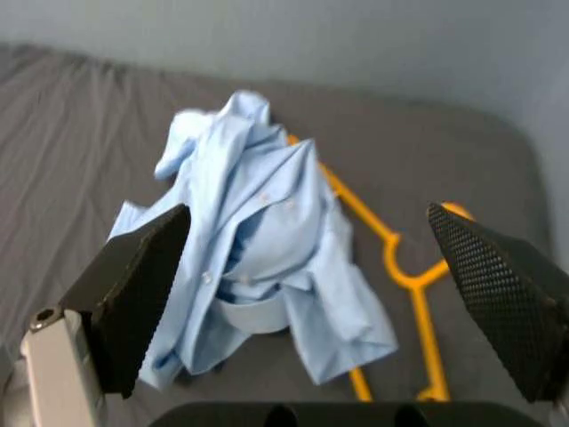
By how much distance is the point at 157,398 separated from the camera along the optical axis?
337 mm

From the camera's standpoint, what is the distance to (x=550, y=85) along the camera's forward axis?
0.410m

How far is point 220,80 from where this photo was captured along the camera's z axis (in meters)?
0.632

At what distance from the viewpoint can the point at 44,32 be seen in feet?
2.387

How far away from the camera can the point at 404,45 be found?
45.9 cm

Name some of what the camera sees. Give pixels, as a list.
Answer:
- thin orange hanger (358, 207)

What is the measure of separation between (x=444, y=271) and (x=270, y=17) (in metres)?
0.413

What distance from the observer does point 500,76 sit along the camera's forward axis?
0.439 meters

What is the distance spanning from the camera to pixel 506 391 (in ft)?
0.966

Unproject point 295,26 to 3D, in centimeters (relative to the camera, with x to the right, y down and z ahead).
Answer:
(2.5, -24.8, 49.9)

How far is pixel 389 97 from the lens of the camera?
0.521 meters

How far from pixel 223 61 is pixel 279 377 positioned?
48.0cm

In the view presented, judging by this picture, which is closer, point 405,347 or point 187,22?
point 405,347

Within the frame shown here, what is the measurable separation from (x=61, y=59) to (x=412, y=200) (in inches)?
35.02

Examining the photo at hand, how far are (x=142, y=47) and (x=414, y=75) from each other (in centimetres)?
57.6

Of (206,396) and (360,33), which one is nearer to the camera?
(206,396)

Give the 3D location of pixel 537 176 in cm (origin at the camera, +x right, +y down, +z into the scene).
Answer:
(37.6, -4.3, 41.6)
